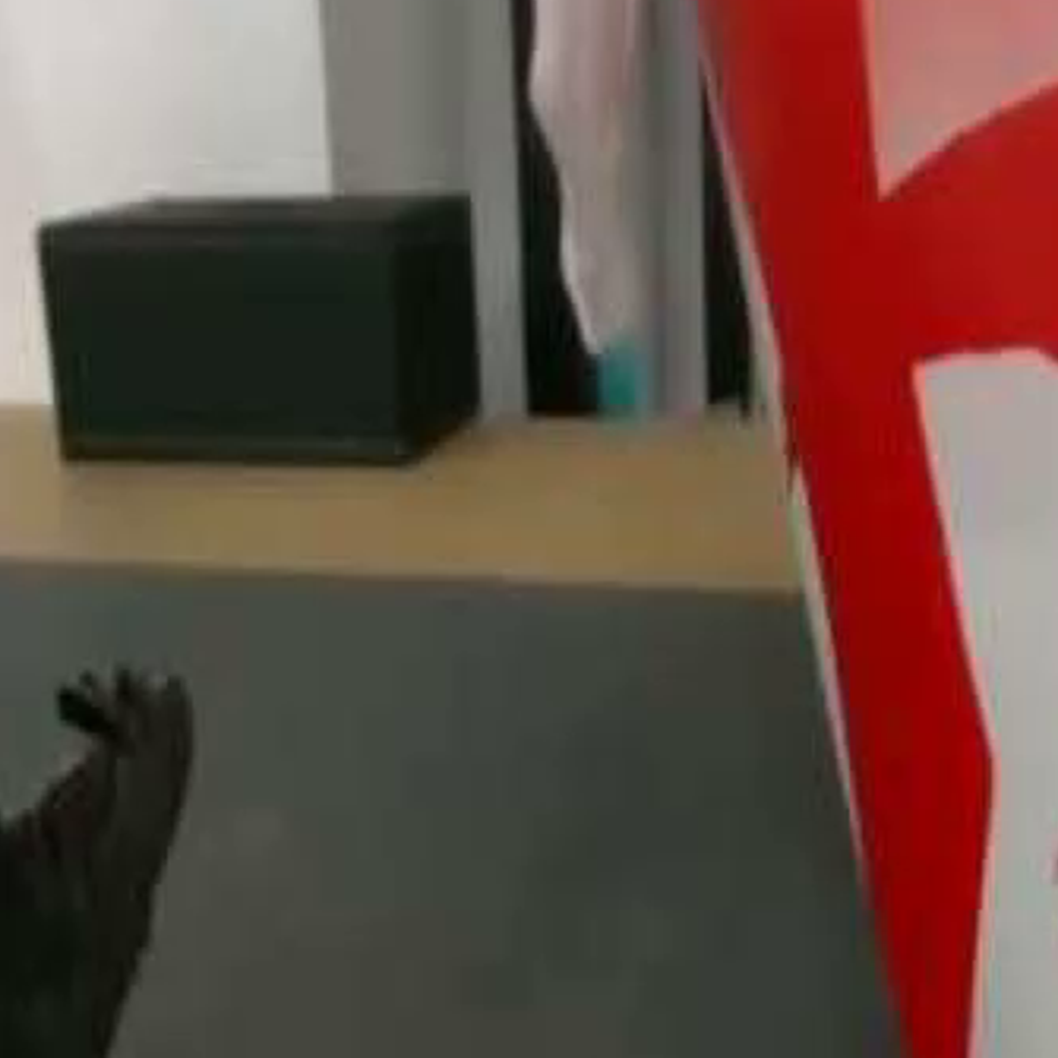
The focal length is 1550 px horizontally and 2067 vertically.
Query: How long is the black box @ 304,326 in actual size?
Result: approximately 22.4 cm
